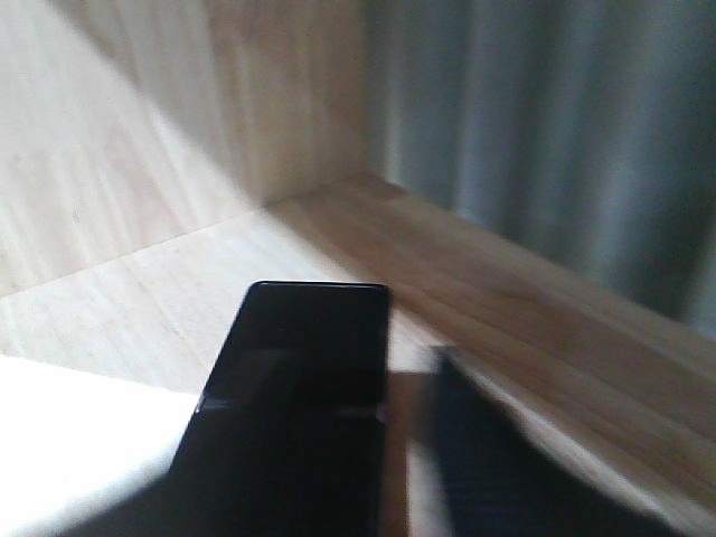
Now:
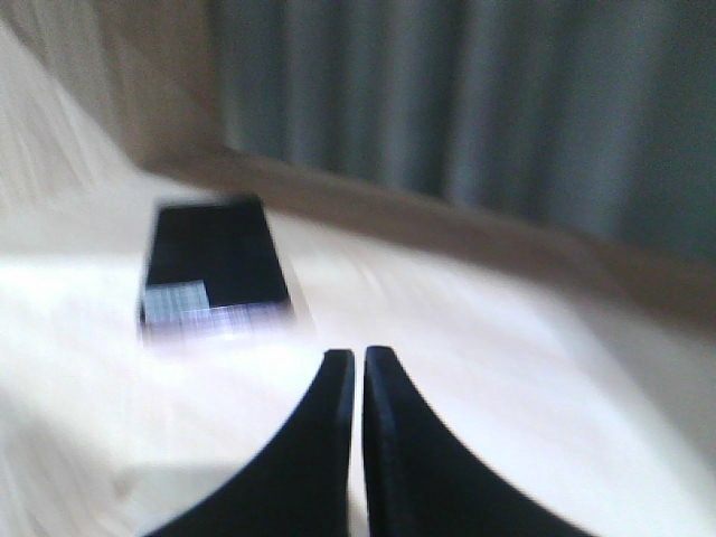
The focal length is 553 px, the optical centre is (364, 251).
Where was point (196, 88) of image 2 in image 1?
[342, 98]
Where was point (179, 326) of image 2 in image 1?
out of view
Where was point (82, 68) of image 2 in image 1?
[184, 85]
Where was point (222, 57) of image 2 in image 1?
[380, 56]
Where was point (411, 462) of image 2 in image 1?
on the gripper
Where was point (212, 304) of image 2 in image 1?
out of view
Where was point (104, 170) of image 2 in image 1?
[211, 211]
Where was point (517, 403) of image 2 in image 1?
out of view
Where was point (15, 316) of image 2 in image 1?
out of view
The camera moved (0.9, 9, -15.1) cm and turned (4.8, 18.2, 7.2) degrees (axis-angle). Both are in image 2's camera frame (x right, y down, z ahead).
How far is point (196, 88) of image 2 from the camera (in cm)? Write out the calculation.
Same point in image 1: (342, 98)
Lens distortion: small
With the camera's turn undone = (342, 98) rotated by (-4.8, -18.2, -7.2) degrees = (142, 154)
Disparity in y = 154 − 88 = 66 px
Pixels from centre = 154 − 251 = -97 px
Depth = (focal length × move down − pixels from centre × move ahead) ÷ disparity = (553 × 9 − (-97) × (-15.1)) ÷ 66 = (4977 − 1464.7) ÷ 66 = 3512.3 ÷ 66 = 53.2 cm
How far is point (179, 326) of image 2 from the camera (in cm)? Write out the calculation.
Same point in image 1: out of view, so can't triangulate
Estimated depth ≈ 27.8 cm
